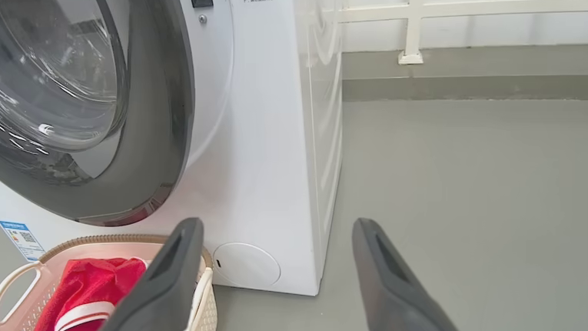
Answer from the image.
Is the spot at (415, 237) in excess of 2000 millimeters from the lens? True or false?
False

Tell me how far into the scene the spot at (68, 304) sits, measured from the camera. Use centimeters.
41.4 centimeters

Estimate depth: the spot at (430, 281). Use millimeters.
567 millimeters

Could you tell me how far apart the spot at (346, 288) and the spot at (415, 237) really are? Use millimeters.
159 millimeters

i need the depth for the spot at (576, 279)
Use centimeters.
54.6 centimeters

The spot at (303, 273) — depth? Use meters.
0.518 meters

